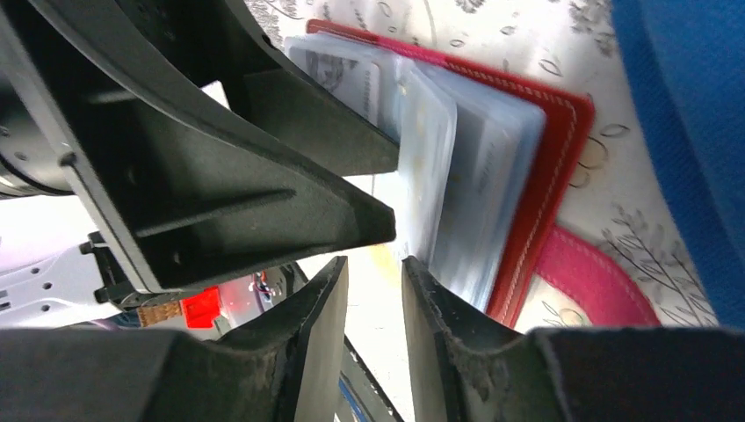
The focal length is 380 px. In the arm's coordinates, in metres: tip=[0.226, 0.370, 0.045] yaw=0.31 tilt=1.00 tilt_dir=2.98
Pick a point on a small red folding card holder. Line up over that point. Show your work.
Small red folding card holder: pixel (567, 107)
Going straight down, the gripper lands at: (413, 245)
Gap right in the picture ≈ 0.043 m
Gap up in the picture ≈ 0.062 m
Picture right, in the arm's axes = (cos(yaw), sin(yaw)) = (cos(0.31), sin(0.31)) = (0.952, 0.305)
Picture up, in the arm's axes = (-sin(yaw), cos(yaw)) = (-0.305, 0.952)
Move = gap right * picture right + gap up * picture up = 0.043 * (0.952, 0.305) + 0.062 * (-0.305, 0.952) = (0.022, 0.072) m
New position = tip + move = (0.226, 0.370) + (0.022, 0.072) = (0.248, 0.442) m
Length of the move = sqrt(0.022^2 + 0.072^2) = 0.075 m
Lined up to begin with (within 0.02 m)? 0.075 >= 0.02, so no
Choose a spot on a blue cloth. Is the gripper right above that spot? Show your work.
Blue cloth: pixel (681, 35)
Going straight down, the gripper lands at: (413, 245)
Gap right in the picture ≈ 0.075 m
Gap up in the picture ≈ 0.082 m
Picture right, in the arm's axes = (cos(yaw), sin(yaw)) = (cos(0.31), sin(0.31)) = (0.952, 0.305)
Picture up, in the arm's axes = (-sin(yaw), cos(yaw)) = (-0.305, 0.952)
Move = gap right * picture right + gap up * picture up = 0.075 * (0.952, 0.305) + 0.082 * (-0.305, 0.952) = (0.046, 0.101) m
New position = tip + move = (0.226, 0.370) + (0.046, 0.101) = (0.272, 0.471) m
Length of the move = sqrt(0.046^2 + 0.101^2) = 0.111 m
Lined up (within 0.02 m)? 0.111 >= 0.02, so no
